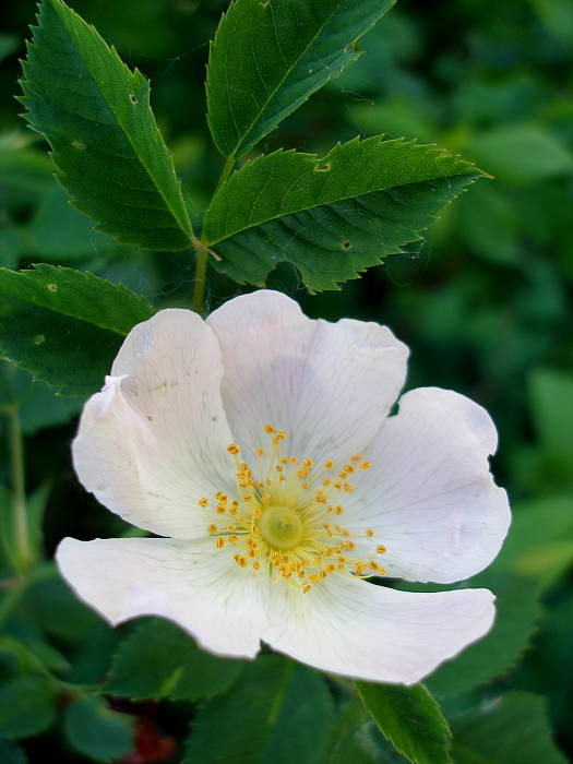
[request] real length of the green leaf near [330, 209] in inches? A rough figure will do.
[reply] Tip to tip, the green leaf near [330, 209] measures about 1 inch.
[request] distance from camera to the white petal near [378, 629] in inches? A rough figure will do.
[reply] The image puts the white petal near [378, 629] at a depth of 5 inches.
[request] Estimate how far from the lens the green leaf near [330, 209] is. [inches] A rough figure will do.
[reply] The depth of the green leaf near [330, 209] is 5 inches.
